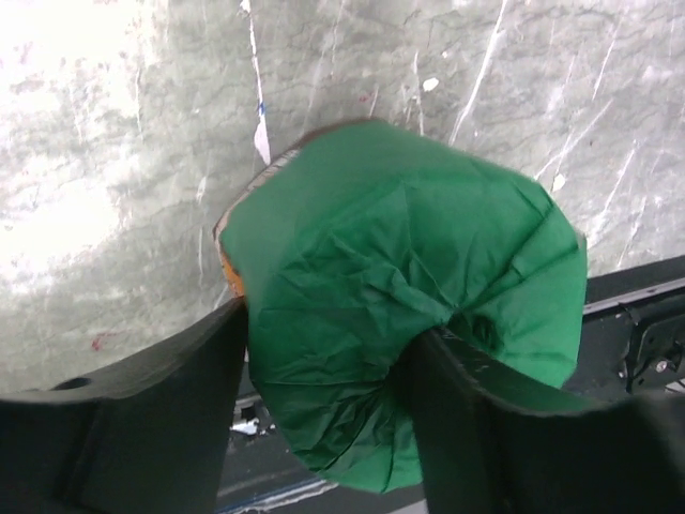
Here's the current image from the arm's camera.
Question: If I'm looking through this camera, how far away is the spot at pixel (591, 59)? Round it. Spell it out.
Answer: twenty-three centimetres

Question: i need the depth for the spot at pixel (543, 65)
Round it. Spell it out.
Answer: twenty-two centimetres

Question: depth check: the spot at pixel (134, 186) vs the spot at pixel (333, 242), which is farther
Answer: the spot at pixel (134, 186)

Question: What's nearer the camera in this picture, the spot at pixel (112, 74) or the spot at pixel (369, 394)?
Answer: the spot at pixel (369, 394)

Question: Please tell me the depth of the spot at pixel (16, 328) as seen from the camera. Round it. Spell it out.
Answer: nineteen centimetres

